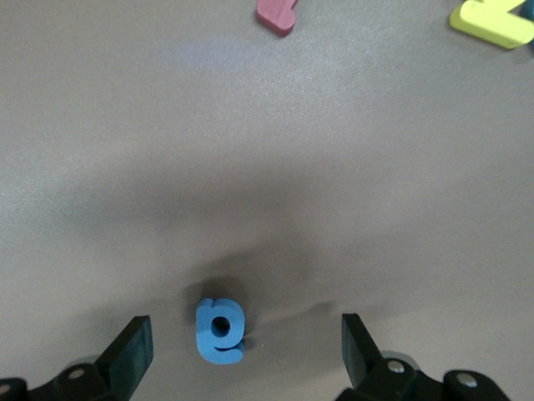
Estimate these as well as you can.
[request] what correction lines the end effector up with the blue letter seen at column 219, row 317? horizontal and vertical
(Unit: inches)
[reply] 0.6 in left, 0.0 in up.
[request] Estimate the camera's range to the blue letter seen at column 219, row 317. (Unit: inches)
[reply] ~6.5 in.
